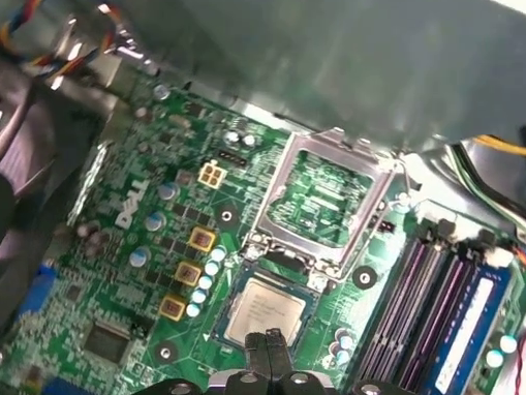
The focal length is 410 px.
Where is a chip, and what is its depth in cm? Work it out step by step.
Pixel: (202, 240)
Endpoints: (190, 235), (214, 243)
Apparent span = √((214 - 190)² + (243 - 235)²) = 25 px
True span ≈ 1.2 cm
Distance from the camera = focal length · true span / apparent span = 410 · 1.2 / 25 = 19.7 cm
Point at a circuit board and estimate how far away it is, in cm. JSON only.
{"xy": [114, 331], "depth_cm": 20.4}
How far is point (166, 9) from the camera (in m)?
0.133
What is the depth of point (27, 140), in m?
0.136
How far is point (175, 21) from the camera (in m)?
0.141
